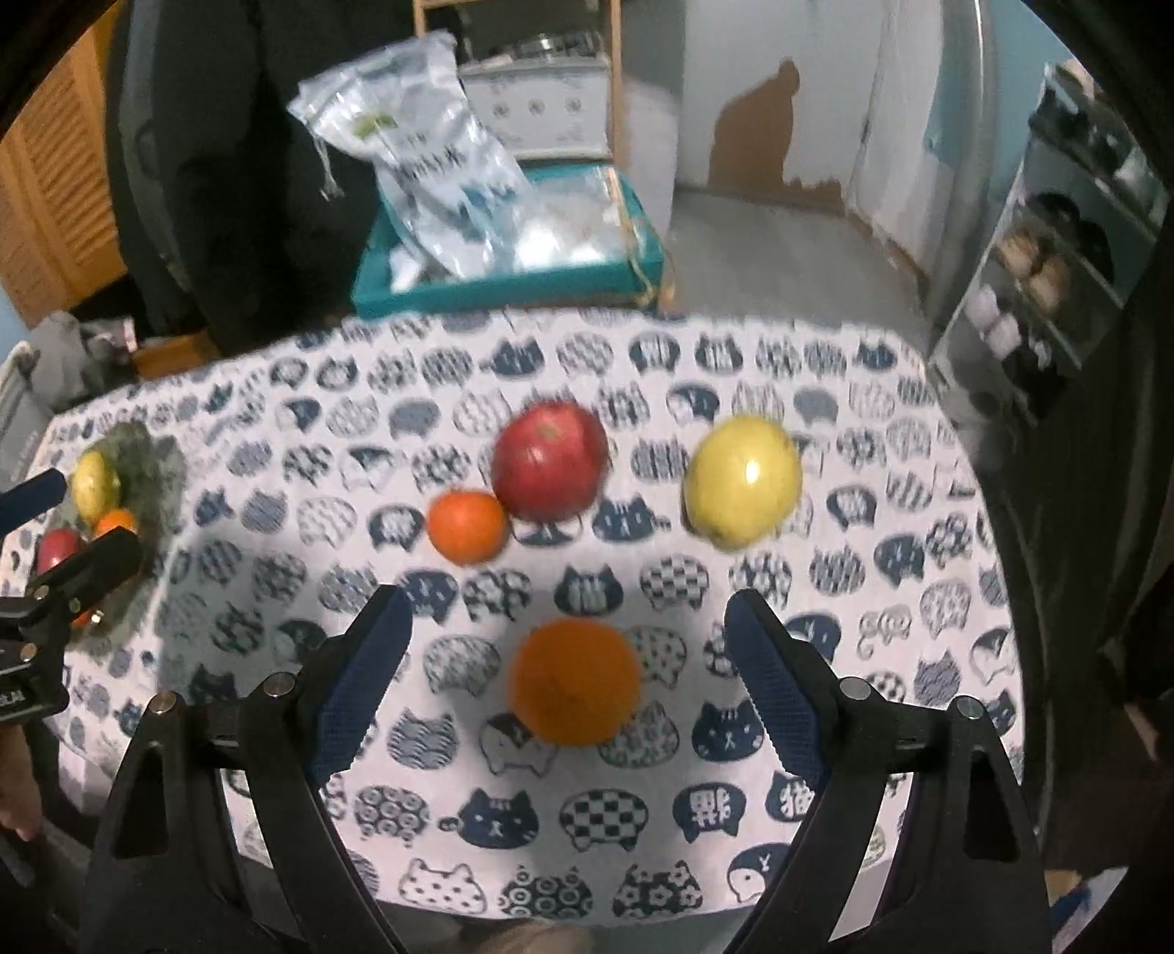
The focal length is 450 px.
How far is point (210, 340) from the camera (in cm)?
67.0
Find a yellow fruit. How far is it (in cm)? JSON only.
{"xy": [743, 478], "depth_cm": 23.0}
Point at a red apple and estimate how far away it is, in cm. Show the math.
Position in the image: (548, 472)
Edge pixels: (549, 401), (549, 522)
Apparent size = 522 - 401 = 121 px
Physical size ≈ 6.9 cm
Distance = focal length × physical size / apparent size = 450 × 6.9 / 121 = 25.7 cm
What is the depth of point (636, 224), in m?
0.42
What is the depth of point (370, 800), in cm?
17.5
